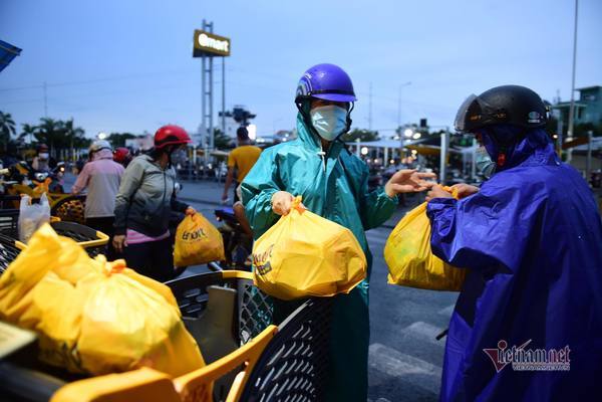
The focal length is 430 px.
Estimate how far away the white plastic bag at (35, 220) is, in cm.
276.6
